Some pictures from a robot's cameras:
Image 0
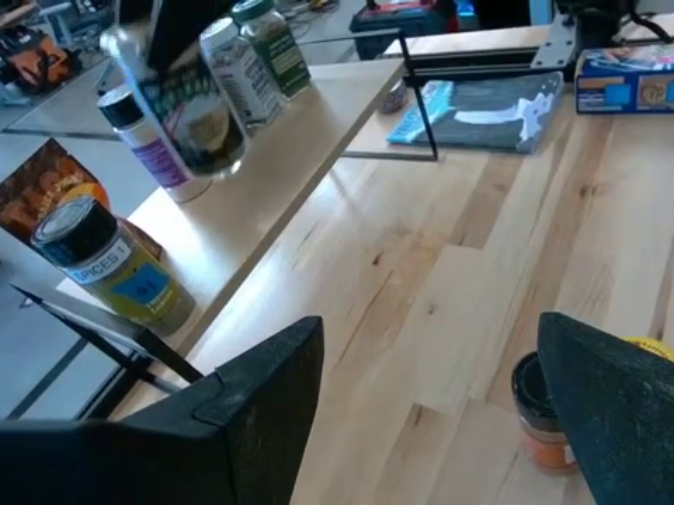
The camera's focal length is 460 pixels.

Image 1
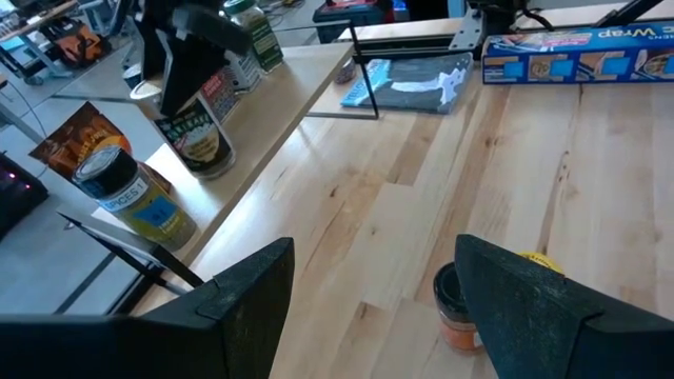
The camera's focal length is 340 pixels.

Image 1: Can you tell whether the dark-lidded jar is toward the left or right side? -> left
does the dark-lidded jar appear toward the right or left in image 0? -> left
